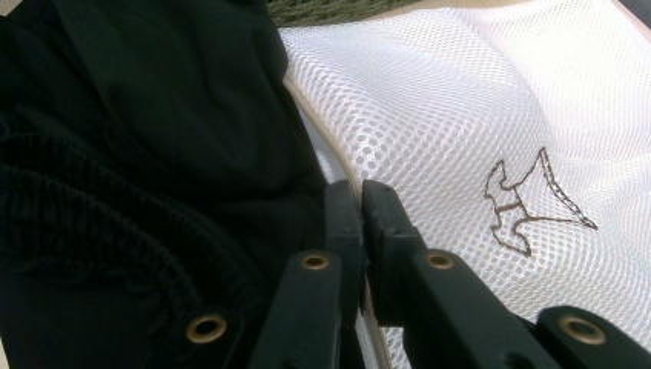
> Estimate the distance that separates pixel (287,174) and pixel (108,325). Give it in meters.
0.112m
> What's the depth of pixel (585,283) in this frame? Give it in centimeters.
19.3cm
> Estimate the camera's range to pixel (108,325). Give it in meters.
0.159m
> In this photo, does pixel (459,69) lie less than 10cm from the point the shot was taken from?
No
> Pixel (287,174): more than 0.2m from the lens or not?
No
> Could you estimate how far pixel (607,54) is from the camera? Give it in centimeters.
30.0cm
